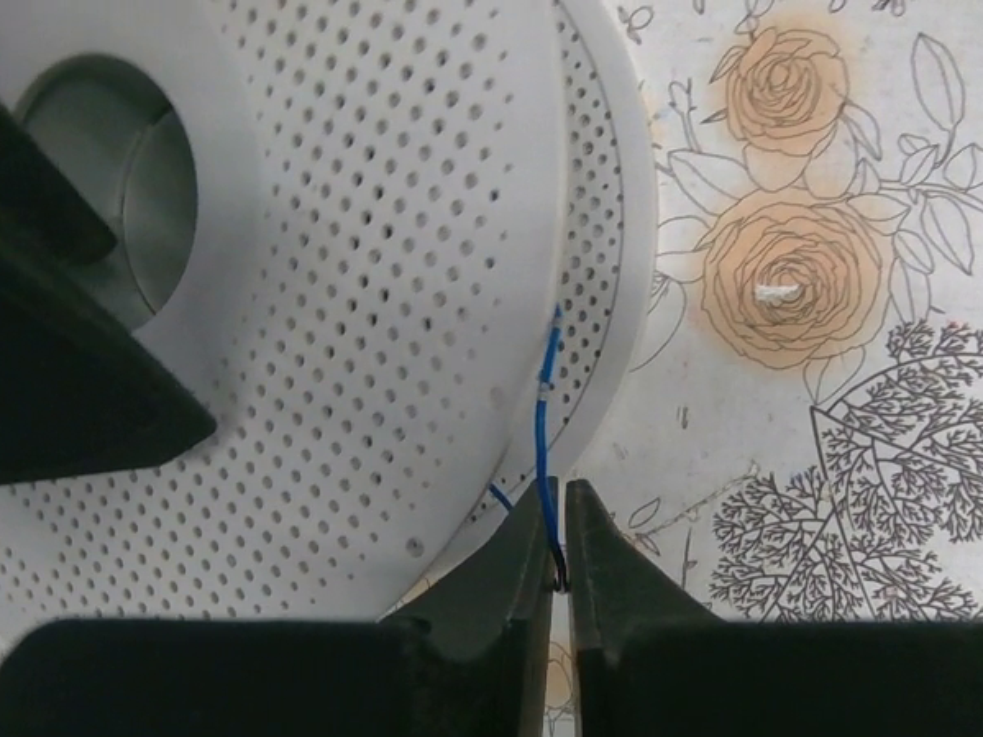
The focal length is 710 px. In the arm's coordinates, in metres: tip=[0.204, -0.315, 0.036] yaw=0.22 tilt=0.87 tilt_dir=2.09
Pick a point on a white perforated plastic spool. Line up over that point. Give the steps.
White perforated plastic spool: pixel (350, 324)
Going straight down, the gripper lands at: (562, 490)
Error right in the image ≈ -0.024 m
Error up in the image ≈ 0.034 m
Image right, in the arm's axes = (cos(yaw), sin(yaw)) = (cos(0.22), sin(0.22)) = (0.976, 0.218)
Image up, in the arm's axes = (-sin(yaw), cos(yaw)) = (-0.218, 0.976)
Move = error right × image right + error up × image up = -0.024 × (0.976, 0.218) + 0.034 × (-0.218, 0.976) = (-0.031, 0.028) m
Goal = tip + move = (0.204, -0.315) + (-0.031, 0.028) = (0.173, -0.287) m
Length of the move = √((-0.031)² + 0.028²) = 0.042 m
Already lined up (within 0.02 m)? 0.042 ≥ 0.02, so no
